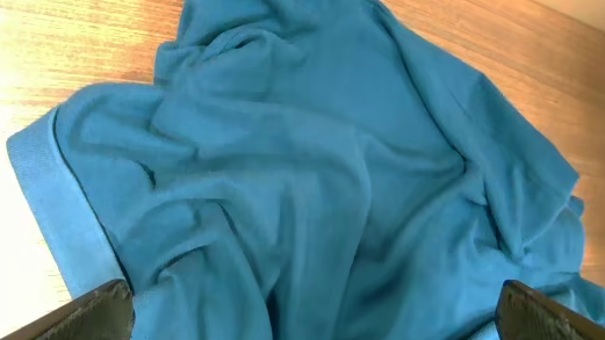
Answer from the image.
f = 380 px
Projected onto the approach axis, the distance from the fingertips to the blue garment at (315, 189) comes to 20.4cm.
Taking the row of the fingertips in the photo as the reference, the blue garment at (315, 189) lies above it.
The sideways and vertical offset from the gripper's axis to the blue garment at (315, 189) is 0.1cm to the left and 8.5cm down.
